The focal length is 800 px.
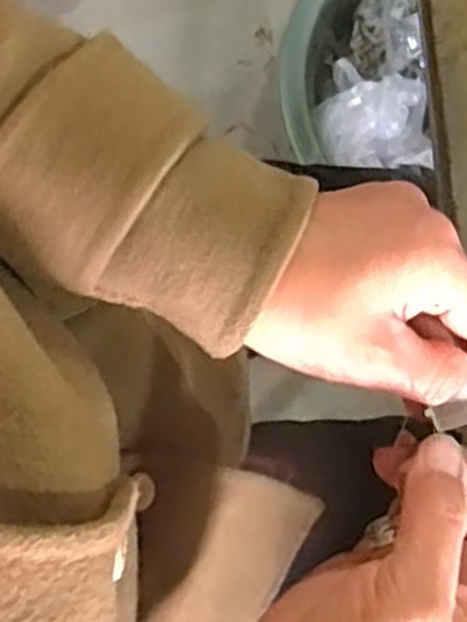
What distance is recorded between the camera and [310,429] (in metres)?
0.636

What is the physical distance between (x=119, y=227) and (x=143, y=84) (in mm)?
55

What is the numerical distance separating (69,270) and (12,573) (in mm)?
94

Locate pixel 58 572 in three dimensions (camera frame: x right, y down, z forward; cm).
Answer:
(-4.6, 6.8, 23.5)

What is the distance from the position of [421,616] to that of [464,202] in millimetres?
183

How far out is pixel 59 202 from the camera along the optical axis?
10.27 inches

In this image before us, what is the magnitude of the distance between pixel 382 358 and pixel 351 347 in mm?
13

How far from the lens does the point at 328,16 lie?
92.5cm

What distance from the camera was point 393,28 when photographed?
0.895 metres

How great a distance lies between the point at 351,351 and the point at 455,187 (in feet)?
0.428

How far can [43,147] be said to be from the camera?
259 mm

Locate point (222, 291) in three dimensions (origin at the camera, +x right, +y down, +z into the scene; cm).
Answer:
(-0.3, -0.7, 26.6)

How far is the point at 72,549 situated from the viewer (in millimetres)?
235

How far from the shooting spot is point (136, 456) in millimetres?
372

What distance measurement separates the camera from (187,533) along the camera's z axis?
1.262 ft

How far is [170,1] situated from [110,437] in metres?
0.954

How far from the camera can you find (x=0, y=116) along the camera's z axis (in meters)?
0.261

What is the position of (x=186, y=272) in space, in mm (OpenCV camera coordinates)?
(-15, -13, 266)
